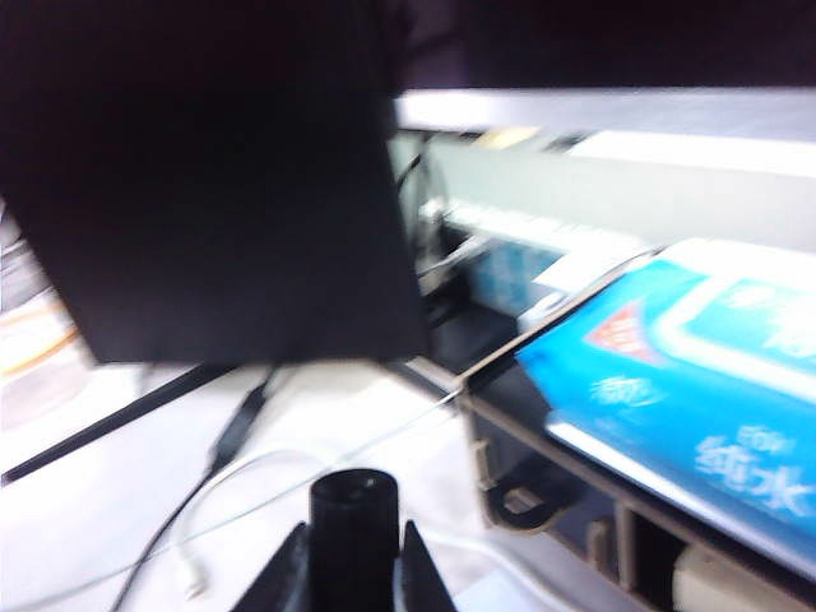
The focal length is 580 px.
how far r the fingers from the blue pack seen at (678, 376)
Around 0.175 m.
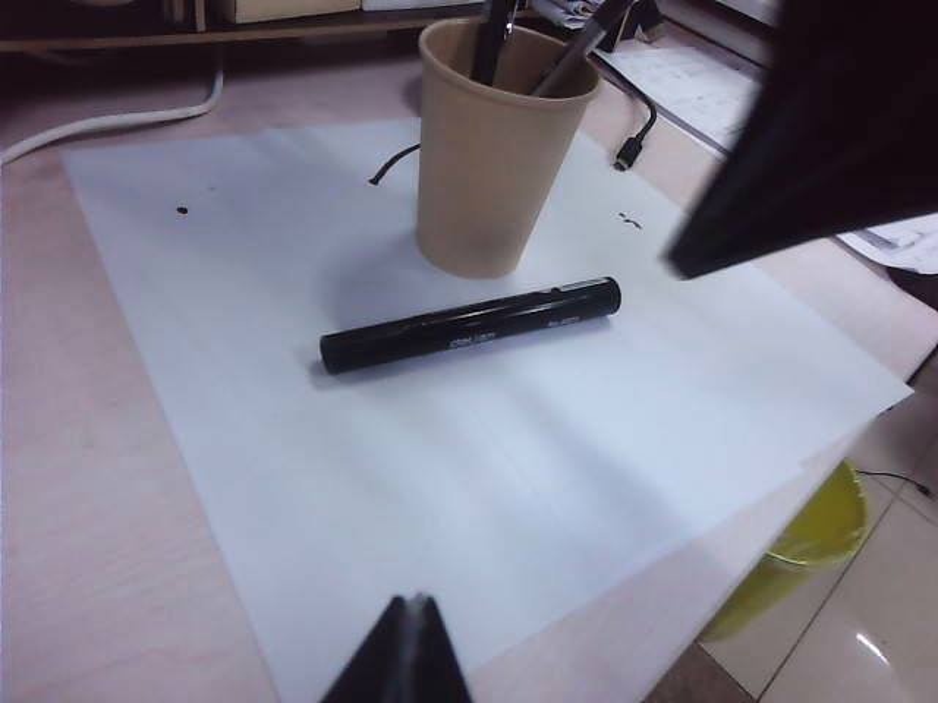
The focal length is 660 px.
how far r the fingers from the beige paper cup seen at (493, 142)
Around 0.202 m.
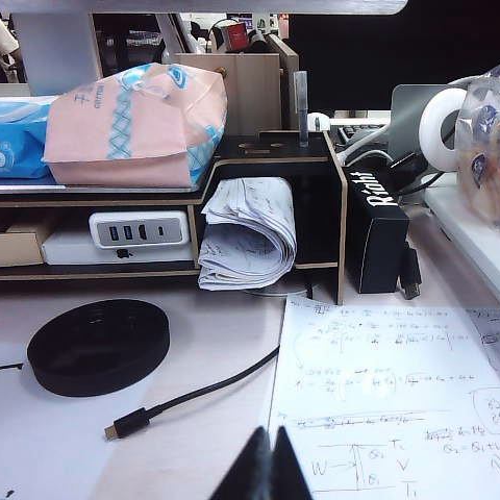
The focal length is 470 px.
how far r the fingers from the blue pack seen at (13, 122)
Around 0.386 m.
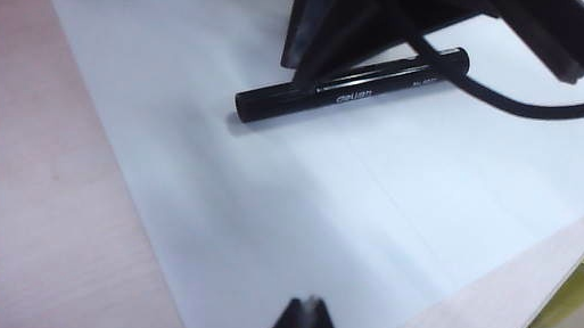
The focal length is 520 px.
how far r the fingers from the marker seen at (362, 82)
Around 0.183 m.
